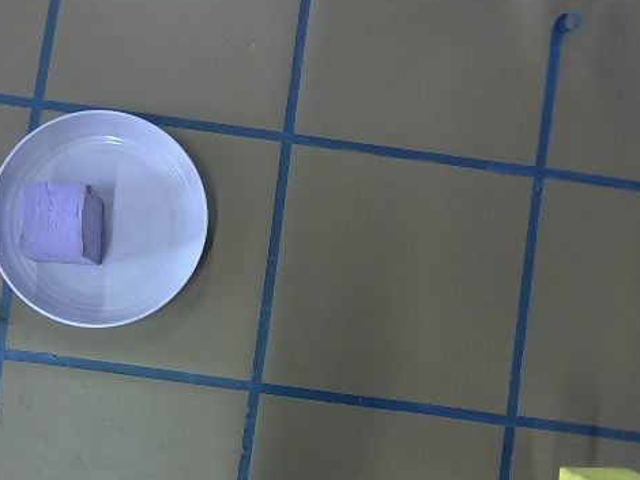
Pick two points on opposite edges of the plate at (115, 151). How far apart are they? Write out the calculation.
Actual size: about 19.9 cm
Endpoints: (98, 110), (98, 327)
Size in the image = 327 - 110 = 217 px
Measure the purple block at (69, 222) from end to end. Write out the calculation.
Actual size: about 7.3 cm
Endpoints: (21, 220), (103, 225)
Size in the image = sqrt((103 - 21)^2 + (225 - 220)^2) = 82 px
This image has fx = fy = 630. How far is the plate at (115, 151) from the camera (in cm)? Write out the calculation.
Depth = focal length * actual size / size in the image = 630 * 19.9 / 217 = 57.8 cm
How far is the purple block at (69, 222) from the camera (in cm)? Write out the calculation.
Depth = focal length * actual size / size in the image = 630 * 7.3 / 82 = 56.1 cm
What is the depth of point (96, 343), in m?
0.588
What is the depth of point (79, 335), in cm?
58.9
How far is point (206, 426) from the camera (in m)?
0.585
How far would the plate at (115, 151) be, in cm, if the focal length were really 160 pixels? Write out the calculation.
Depth = focal length * actual size / size in the image = 160 * 19.9 / 217 = 14.7 cm
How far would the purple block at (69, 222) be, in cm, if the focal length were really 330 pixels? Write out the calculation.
Depth = focal length * actual size / size in the image = 330 * 7.3 / 82 = 29.4 cm
